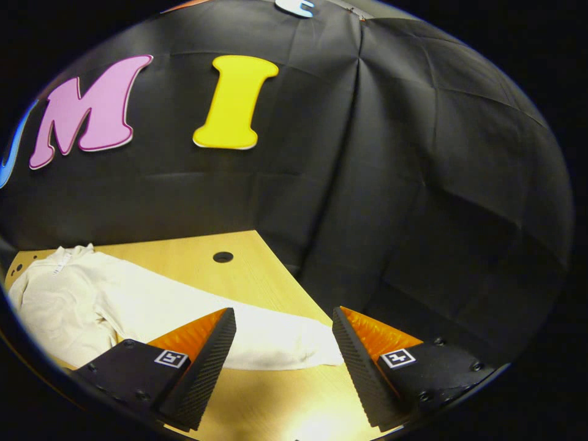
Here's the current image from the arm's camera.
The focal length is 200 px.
Judging from the image, how far is the spot at x=196, y=128 from the sleeve @ x=258, y=343? Use centimeters. Roughly is fine. Format: JSON
=> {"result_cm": 50}
whats closer to the camera the spot at x=200, y=201 or the sleeve @ x=258, y=343
Format: JSON
=> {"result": "sleeve @ x=258, y=343"}
Between the spot at x=168, y=128 and the spot at x=293, y=168, what's closest to the camera? Format: JSON
=> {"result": "spot at x=168, y=128"}
Guess how far the spot at x=201, y=179 is from the lens. Use centimeters. Roughly is fine. Format: JSON
=> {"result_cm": 45}
